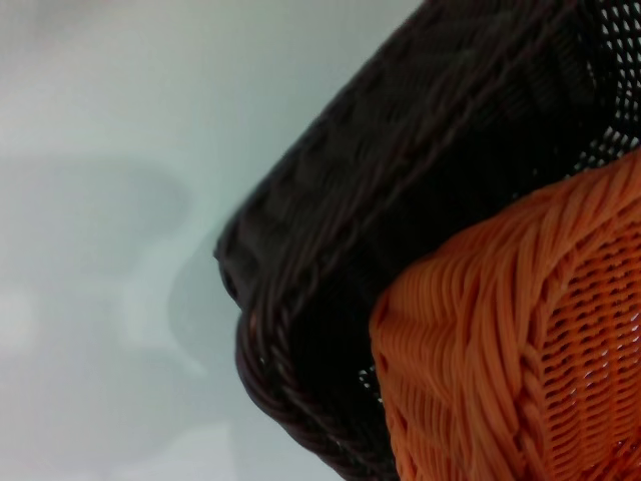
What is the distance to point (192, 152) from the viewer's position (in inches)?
10.17

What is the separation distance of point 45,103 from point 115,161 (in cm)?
3.3

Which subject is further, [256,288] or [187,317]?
[187,317]

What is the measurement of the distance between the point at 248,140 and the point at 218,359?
0.106m

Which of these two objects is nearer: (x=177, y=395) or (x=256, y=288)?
(x=256, y=288)

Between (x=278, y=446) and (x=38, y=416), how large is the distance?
0.405ft

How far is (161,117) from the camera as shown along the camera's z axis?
0.819 ft

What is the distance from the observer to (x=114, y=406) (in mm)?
275

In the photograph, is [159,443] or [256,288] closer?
[256,288]

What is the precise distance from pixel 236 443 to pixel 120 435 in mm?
60

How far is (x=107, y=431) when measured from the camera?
277 millimetres

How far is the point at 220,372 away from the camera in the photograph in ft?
0.968

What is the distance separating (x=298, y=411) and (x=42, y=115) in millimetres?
146

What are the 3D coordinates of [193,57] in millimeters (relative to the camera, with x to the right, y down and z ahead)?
(-54, -75, 249)

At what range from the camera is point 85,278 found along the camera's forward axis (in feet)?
0.835

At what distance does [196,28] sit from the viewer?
0.246 meters

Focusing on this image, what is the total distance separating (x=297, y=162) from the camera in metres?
0.249

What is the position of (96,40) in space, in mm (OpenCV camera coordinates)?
(-88, -77, 234)

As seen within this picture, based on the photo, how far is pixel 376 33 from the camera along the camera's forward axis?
0.899ft

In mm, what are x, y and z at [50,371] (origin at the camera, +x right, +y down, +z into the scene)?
(-117, 55, 258)
